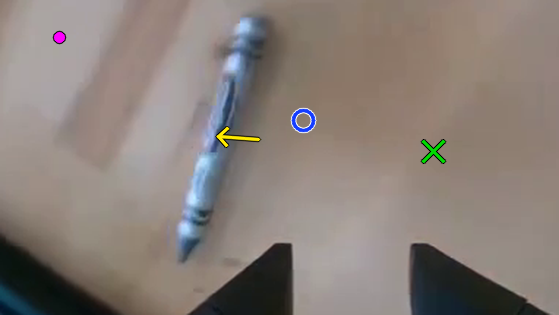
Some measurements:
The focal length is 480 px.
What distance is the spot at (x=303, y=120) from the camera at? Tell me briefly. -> The spot at (x=303, y=120) sits 157mm from the camera.
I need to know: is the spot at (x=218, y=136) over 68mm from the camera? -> yep
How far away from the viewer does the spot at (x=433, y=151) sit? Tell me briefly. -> From where the picture was taken, the spot at (x=433, y=151) is about 148mm away.
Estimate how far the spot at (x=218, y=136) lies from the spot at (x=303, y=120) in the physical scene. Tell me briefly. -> A straight line from the spot at (x=303, y=120) to the spot at (x=218, y=136) would be 30mm long.
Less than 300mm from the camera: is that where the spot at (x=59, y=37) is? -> yep
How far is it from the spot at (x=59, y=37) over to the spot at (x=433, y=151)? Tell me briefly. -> The Euclidean distance from the spot at (x=59, y=37) to the spot at (x=433, y=151) measures 133mm.
